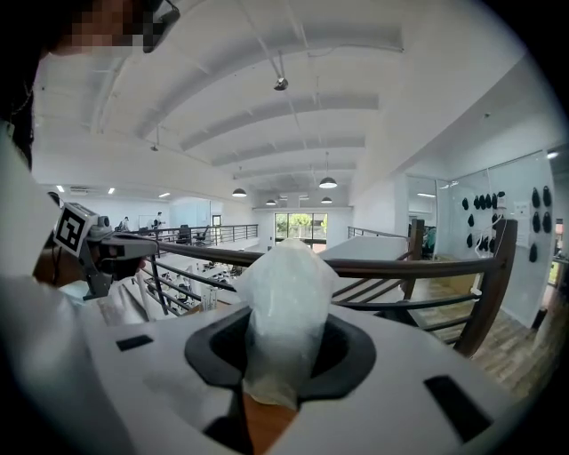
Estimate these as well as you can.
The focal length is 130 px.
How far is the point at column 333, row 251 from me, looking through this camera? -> approx. 189 cm
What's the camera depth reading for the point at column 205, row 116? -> approx. 234 cm
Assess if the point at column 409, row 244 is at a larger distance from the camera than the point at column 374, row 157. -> no
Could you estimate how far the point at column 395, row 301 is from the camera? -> approx. 155 cm
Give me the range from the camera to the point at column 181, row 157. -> approx. 360 cm
